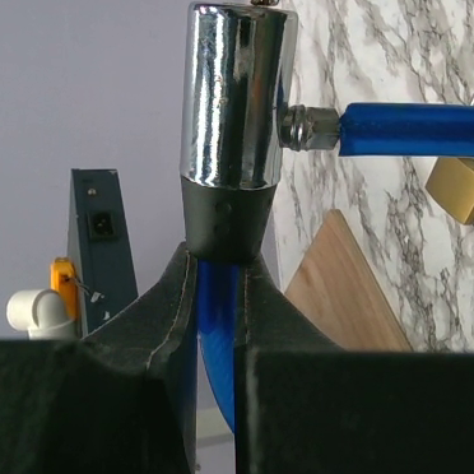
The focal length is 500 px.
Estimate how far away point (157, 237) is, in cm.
74.3
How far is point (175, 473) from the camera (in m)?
0.09
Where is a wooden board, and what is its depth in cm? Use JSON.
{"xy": [334, 287], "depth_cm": 61.1}
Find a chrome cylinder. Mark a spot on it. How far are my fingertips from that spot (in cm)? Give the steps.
Where the fingertips would meet: at (224, 257), depth: about 14.9 cm
Chrome cylinder: at (240, 45), depth: about 10.2 cm
Forward = object depth - fingertip depth = 10.2 - 14.9 = -4.7 cm
Right of the fingertips: about 0.5 cm
Down from the fingertips: about -4.9 cm
Total distance = sqrt(forward^2 + right^2 + down^2) = sqrt((-4.7)^2 + 0.5^2 + (-4.9)^2) = 6.8 cm
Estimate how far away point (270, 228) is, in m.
0.81
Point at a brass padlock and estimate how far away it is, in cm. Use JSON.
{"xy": [461, 185], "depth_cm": 41.2}
